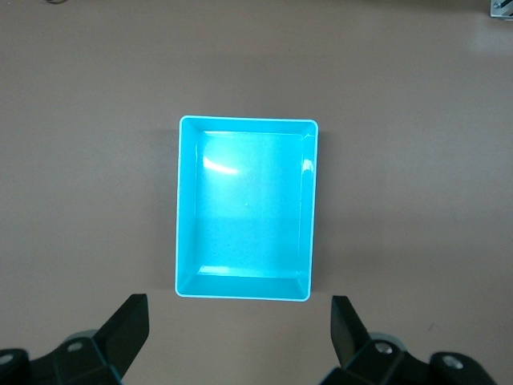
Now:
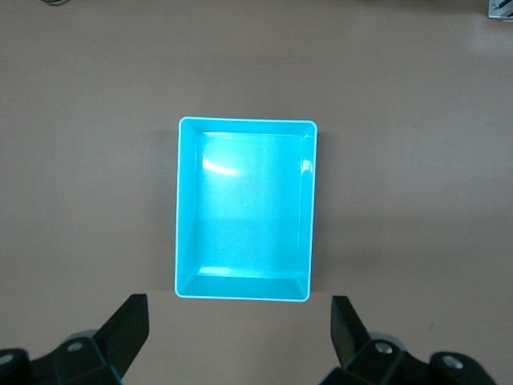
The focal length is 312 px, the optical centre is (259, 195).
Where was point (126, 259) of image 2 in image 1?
[126, 258]
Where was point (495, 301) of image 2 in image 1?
[496, 301]
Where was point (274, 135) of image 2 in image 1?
[275, 135]
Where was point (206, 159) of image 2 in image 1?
[206, 158]
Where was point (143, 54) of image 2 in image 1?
[143, 53]
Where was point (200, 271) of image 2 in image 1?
[201, 270]
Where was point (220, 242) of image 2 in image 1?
[221, 241]
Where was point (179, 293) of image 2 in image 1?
[180, 292]
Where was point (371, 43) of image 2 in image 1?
[372, 42]
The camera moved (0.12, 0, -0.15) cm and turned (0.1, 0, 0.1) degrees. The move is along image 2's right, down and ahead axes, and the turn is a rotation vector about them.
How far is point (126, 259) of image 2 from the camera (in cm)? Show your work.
Match in image 1: (126, 258)
Lens distortion: small
With the camera's turn undone = (126, 258) rotated by (-0.1, 0, -0.1) degrees = (126, 259)
Shift in x = 126 - 126 = 0 px, too small to triangulate
Depth by eye: about 65.1 cm
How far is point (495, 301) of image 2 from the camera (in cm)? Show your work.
Match in image 1: (496, 301)
Lens distortion: small
With the camera's turn undone = (496, 301) rotated by (-0.1, 0, -0.1) degrees = (496, 301)
Shift in x = 496 - 495 = 1 px, too small to triangulate
Depth by eye: about 65.6 cm
